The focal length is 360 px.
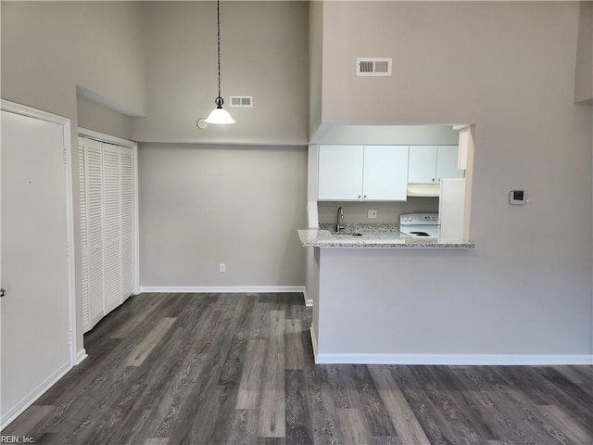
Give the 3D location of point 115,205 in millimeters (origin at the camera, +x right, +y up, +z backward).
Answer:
(-2133, 202, -4277)

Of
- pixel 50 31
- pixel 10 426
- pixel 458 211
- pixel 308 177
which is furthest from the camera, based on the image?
pixel 308 177

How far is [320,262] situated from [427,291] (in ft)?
3.09

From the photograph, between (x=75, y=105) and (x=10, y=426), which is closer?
(x=10, y=426)

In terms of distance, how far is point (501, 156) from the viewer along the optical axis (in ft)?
9.73

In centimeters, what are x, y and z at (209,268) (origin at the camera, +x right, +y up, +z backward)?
(-121, -64, -507)

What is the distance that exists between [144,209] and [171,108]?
4.60 feet

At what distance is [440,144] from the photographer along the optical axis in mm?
4703

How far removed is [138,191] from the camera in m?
4.88

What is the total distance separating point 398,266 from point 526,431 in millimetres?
1357

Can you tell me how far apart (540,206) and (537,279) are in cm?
62

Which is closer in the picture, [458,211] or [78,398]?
[78,398]

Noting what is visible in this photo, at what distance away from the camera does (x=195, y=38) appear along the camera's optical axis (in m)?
4.59

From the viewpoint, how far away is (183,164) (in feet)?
16.1

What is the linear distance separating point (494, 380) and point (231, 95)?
13.6ft

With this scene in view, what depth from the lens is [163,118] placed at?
4.61 metres

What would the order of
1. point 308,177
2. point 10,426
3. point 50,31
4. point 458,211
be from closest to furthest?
point 10,426, point 50,31, point 458,211, point 308,177

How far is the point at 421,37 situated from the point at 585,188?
1831 mm

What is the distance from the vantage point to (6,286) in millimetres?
2262

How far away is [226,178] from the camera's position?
16.2 ft

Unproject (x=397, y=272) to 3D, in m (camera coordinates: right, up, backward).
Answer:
(0.86, -0.42, -3.07)

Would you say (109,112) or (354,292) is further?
(109,112)

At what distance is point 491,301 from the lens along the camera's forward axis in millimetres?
3078
